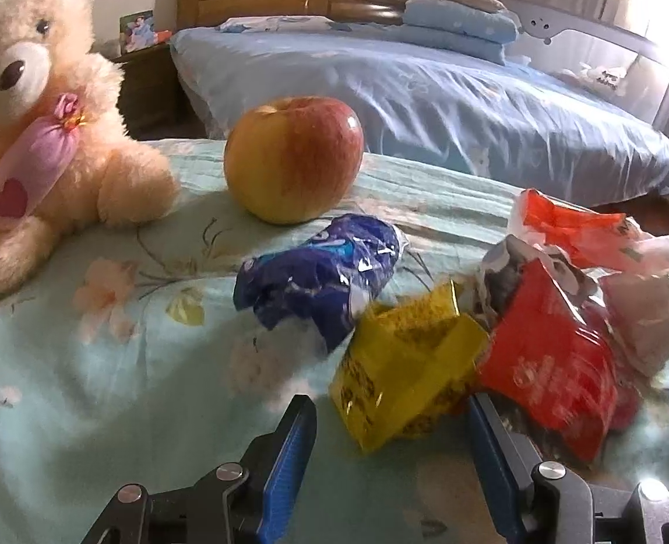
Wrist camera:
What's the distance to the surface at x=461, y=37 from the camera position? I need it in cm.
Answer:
130.0 cm
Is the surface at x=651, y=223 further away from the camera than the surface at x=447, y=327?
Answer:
yep
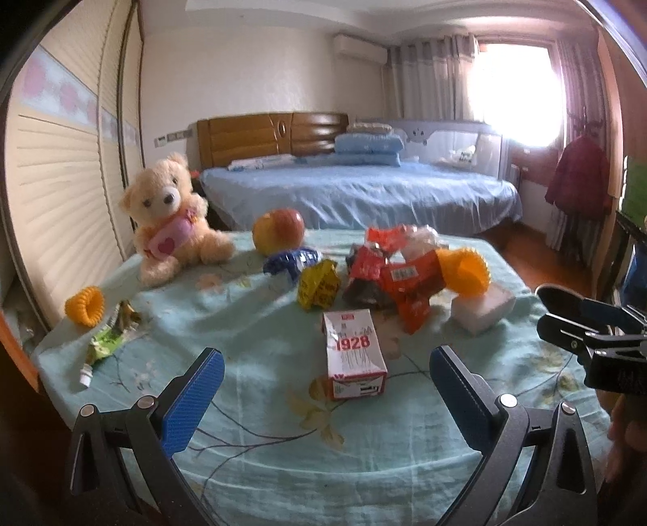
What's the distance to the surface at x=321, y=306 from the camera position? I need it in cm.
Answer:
30.8 cm
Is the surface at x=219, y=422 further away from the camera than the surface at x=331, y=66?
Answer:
nope
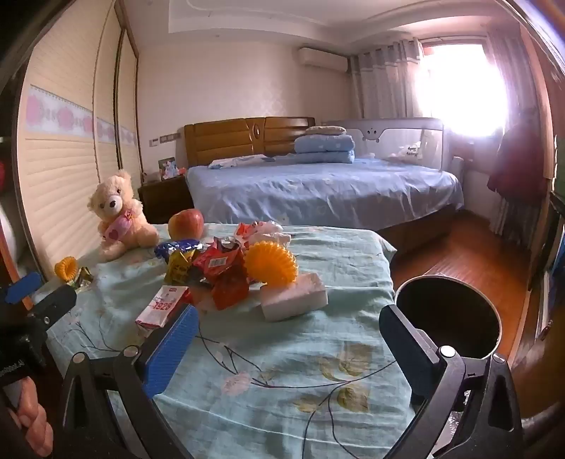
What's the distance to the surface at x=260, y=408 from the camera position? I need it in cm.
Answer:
15.2 cm
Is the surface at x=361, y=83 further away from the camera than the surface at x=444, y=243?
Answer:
yep
